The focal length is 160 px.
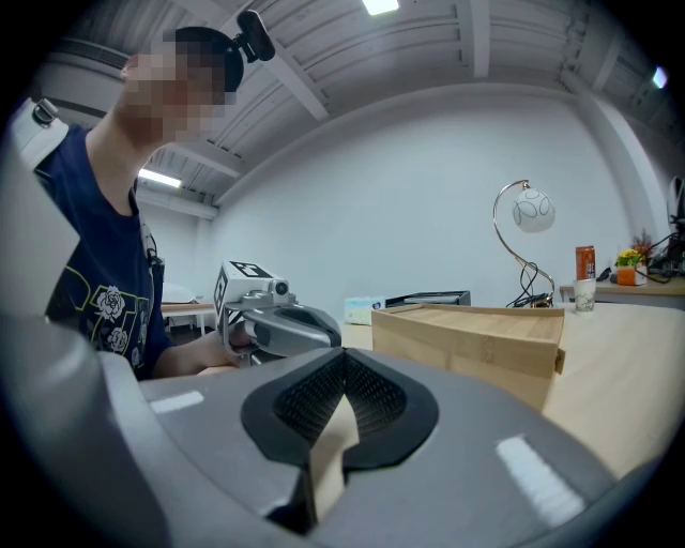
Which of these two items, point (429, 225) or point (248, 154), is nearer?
point (429, 225)

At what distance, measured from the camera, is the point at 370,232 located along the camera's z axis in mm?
1343

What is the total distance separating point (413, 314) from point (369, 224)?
1.207 meters

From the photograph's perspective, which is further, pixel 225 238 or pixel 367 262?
pixel 225 238

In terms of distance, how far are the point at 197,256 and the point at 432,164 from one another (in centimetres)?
496.8

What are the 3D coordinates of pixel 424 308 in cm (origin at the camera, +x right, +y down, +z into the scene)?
(15.3, 7.1, 28.4)

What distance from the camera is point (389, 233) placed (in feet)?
4.164

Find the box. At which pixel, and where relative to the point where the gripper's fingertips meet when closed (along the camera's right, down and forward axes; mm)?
(481, 332), offset (116, -5, -5)

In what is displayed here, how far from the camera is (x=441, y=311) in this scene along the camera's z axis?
0.795ft

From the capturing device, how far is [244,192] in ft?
7.954

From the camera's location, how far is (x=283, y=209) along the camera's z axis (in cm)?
187.9

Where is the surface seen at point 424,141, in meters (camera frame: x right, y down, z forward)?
(0.718, -1.157, 1.123)

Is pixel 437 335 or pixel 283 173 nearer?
pixel 437 335

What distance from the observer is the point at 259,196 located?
2.167m

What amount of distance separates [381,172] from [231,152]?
295.3 cm

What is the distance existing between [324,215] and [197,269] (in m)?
4.003

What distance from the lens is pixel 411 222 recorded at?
1.187 meters

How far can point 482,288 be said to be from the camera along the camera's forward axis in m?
0.934
